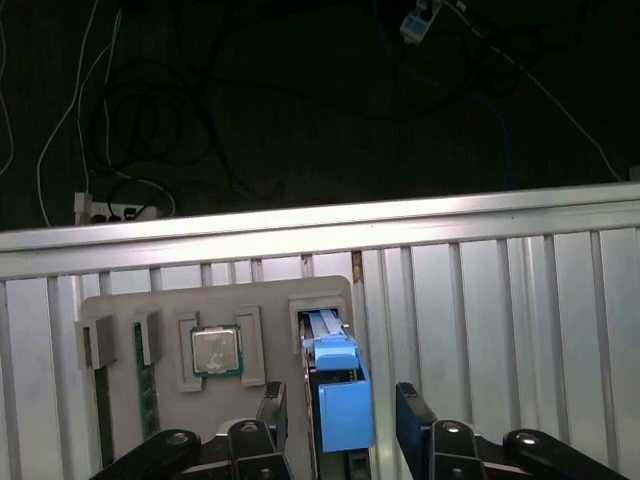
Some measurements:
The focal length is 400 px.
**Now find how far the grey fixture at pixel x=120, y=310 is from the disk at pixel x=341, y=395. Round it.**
The estimated distance from the grey fixture at pixel x=120, y=310 to the disk at pixel x=341, y=395 is 21 centimetres.

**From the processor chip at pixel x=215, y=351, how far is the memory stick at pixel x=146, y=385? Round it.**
Between the processor chip at pixel x=215, y=351 and the memory stick at pixel x=146, y=385, the distance is 5 centimetres.

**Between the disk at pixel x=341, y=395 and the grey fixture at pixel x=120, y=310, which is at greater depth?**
As for the disk at pixel x=341, y=395 and the grey fixture at pixel x=120, y=310, the farther away is the grey fixture.

